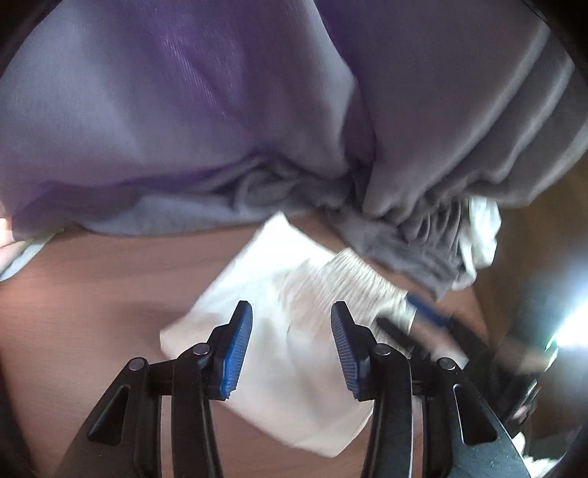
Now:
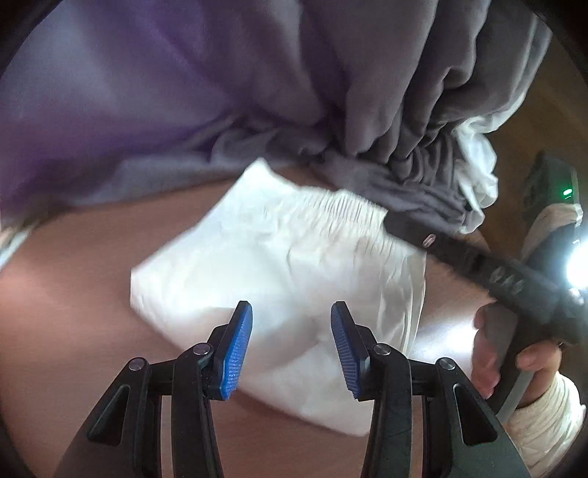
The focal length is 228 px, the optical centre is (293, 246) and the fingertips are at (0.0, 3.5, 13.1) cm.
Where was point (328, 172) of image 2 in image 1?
[341, 226]
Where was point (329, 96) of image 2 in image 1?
[356, 152]
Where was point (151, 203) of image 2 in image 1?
[173, 241]
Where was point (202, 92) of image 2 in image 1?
[231, 135]
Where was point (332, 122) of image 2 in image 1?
[353, 176]
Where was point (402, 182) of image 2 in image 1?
[407, 242]
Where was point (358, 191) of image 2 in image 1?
[366, 246]
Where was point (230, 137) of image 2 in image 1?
[254, 181]
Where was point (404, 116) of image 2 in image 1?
[424, 195]
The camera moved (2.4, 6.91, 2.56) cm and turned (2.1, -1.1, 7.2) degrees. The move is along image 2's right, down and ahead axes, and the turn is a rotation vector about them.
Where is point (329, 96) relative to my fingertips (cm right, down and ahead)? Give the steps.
In image 1: (356, 152)
Lens distortion: too large to triangulate
Estimated depth ≈ 19.3 cm
Right of the camera ≈ 3.7 cm
Down from the camera ≈ -15.2 cm
From the fingertips = (right, down, depth) - fingertips = (3.7, -15.2, 19.3) - (0.0, 3.5, 13.1) = (3.7, -18.7, 6.2) cm
Would closing now pinch that exact spot? no
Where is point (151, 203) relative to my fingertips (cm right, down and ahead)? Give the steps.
In image 1: (173, 241)
Lens distortion: too large to triangulate
Estimated depth ≈ 22.2 cm
Right of the camera ≈ -16.3 cm
Down from the camera ≈ -4.9 cm
From the fingertips = (right, down, depth) - fingertips = (-16.3, -4.9, 22.2) - (0.0, 3.5, 13.1) = (-16.3, -8.4, 9.1) cm
Would closing now pinch that exact spot? no
